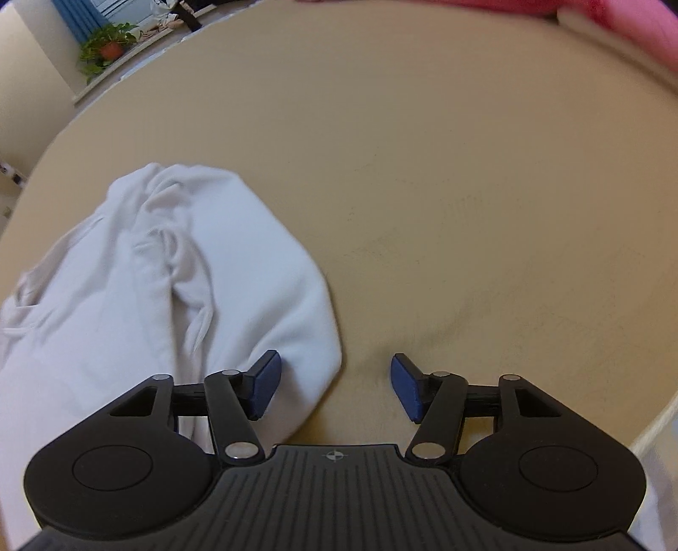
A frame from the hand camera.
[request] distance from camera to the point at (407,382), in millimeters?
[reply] The camera is 107 millimeters from the point at (407,382).
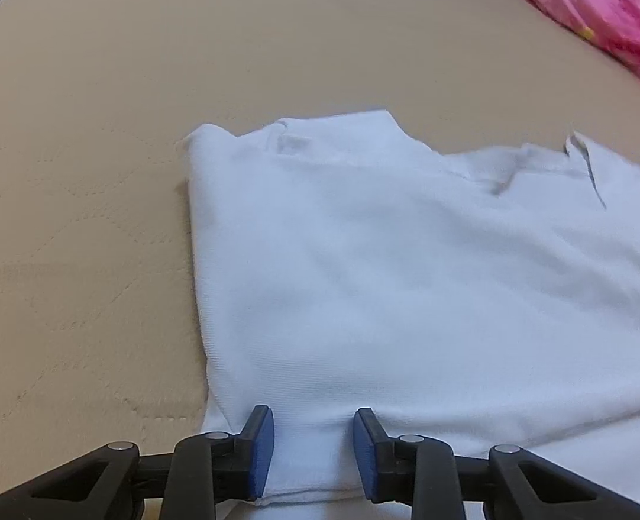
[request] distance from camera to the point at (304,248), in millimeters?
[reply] The camera is 190 millimeters from the point at (304,248).
